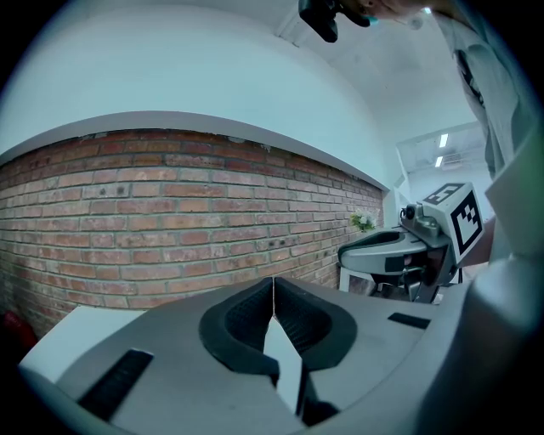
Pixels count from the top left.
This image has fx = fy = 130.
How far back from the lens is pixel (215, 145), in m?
Looks like 0.501 metres.
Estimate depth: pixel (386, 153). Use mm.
It's about 1556 millimetres away.
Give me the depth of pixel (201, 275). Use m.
0.456 metres from the camera.
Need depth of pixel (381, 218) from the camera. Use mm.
Around 1627 millimetres.
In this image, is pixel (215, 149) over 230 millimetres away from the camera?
yes
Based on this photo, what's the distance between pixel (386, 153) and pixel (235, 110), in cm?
Roughly 237.6 centimetres.
